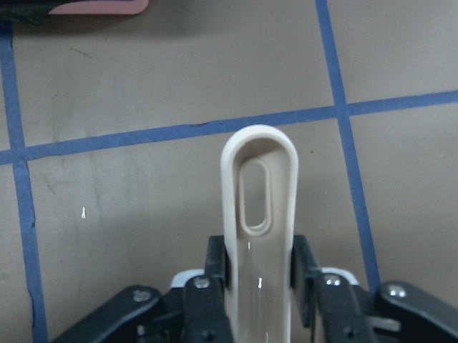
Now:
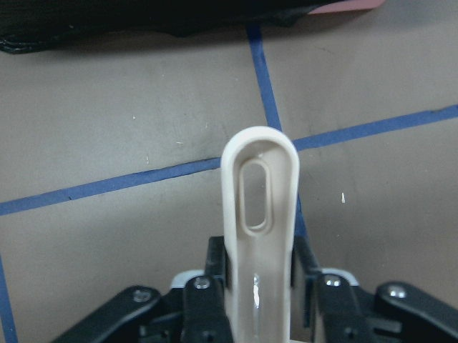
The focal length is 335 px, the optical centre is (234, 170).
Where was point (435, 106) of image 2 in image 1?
[195, 120]
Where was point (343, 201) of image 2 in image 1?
[83, 217]
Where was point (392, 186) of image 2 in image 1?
[141, 203]
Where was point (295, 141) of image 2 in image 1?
[36, 146]
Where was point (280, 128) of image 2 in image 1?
[21, 131]
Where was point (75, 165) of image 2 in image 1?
out of view
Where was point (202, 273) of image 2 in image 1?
on the gripper
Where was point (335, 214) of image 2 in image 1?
[73, 231]
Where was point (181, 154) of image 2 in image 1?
out of view
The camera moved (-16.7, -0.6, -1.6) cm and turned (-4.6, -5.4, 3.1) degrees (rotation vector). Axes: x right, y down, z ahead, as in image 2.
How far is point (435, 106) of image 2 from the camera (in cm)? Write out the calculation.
Same point in image 1: (195, 120)
Lens distortion: small
Without the rotation = (195, 120) rotated by (4.6, 5.4, -3.1) degrees = (223, 94)
Parallax in x = 223 - 435 = -212 px
Pixels from centre = 223 - 234 = -11 px
Depth = (focal length * move right - pixels from centre * move ahead) / parallax = (335 * (-16.7) - (-11) * (-1.6)) / (-212) = (-5594.5 - 17.6) / (-212) = -5612.1 / (-212) = 26.5 cm
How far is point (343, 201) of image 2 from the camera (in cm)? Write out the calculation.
Same point in image 1: (83, 217)
Lens distortion: small
Without the rotation = (83, 217) rotated by (4.6, 5.4, -3.1) degrees = (123, 196)
Parallax in x = 123 - 343 = -220 px
Pixels from centre = 123 - 234 = -111 px
Depth = (focal length * move right - pixels from centre * move ahead) / parallax = (335 * (-16.7) - (-111) * (-1.6)) / (-220) = (-5594.5 - 177.6) / (-220) = -5772.1 / (-220) = 26.2 cm
